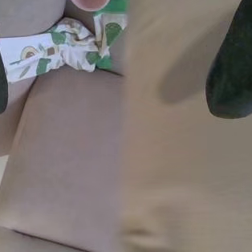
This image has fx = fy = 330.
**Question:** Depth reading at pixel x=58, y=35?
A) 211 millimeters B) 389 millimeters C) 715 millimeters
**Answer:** C) 715 millimeters

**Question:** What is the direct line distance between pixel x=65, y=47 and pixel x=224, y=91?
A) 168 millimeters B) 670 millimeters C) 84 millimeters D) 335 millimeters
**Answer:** B) 670 millimeters

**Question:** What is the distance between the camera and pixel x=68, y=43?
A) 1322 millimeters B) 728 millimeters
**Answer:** B) 728 millimeters

